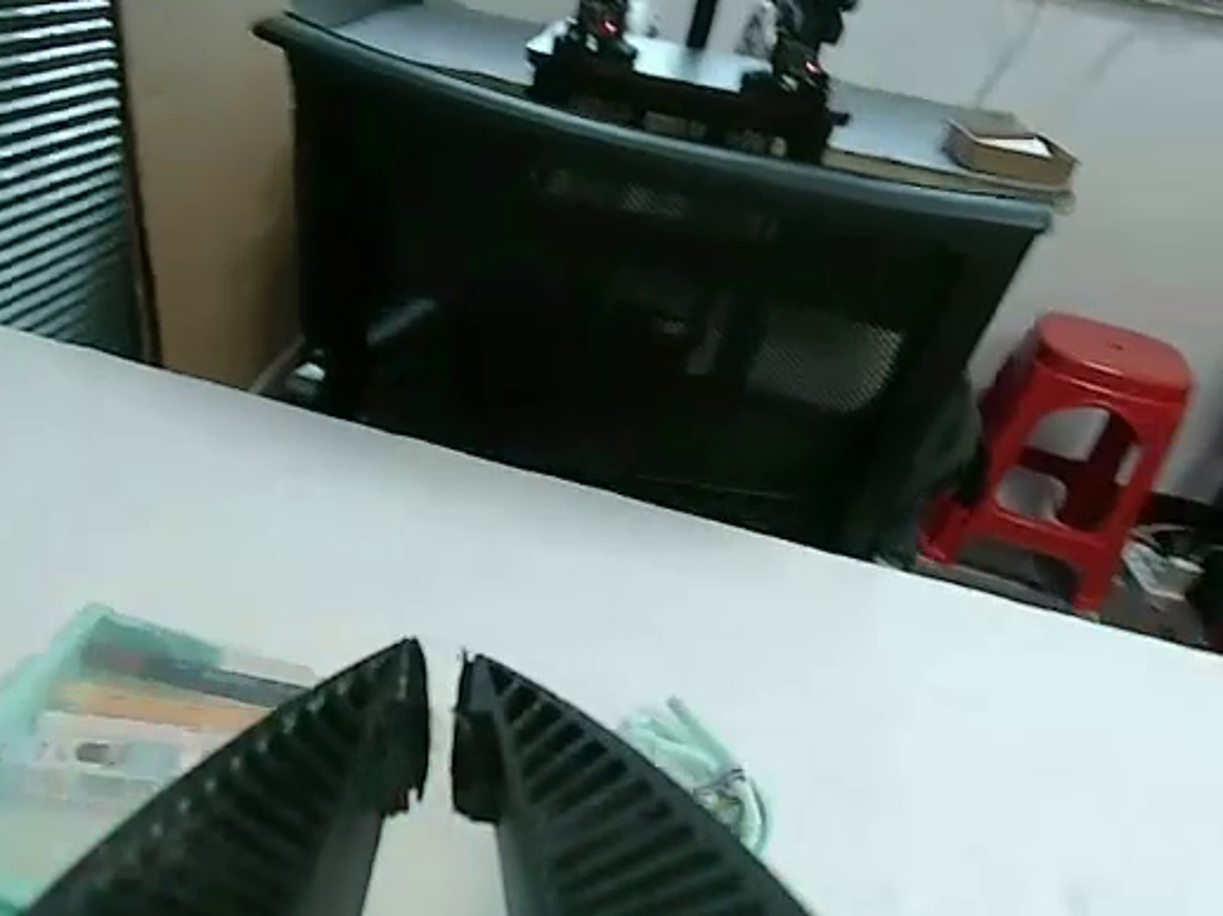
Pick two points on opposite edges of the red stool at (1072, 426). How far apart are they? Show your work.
Actual size: about 37.1 cm
Endpoints: (1021, 545), (1115, 328)
Apparent size = sqrt((1115 - 1021)^2 + (545 - 328)^2) = 236 px
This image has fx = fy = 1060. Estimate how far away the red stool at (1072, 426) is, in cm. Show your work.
Distance from the camera = focal length * actual size / apparent size = 1060 * 37.1 / 236 = 166.6 cm
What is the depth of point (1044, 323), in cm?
170.3
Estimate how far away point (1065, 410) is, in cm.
177.0
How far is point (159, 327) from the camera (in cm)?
116.4
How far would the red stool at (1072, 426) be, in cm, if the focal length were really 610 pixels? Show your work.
Distance from the camera = focal length * actual size / apparent size = 610 * 37.1 / 236 = 95.9 cm
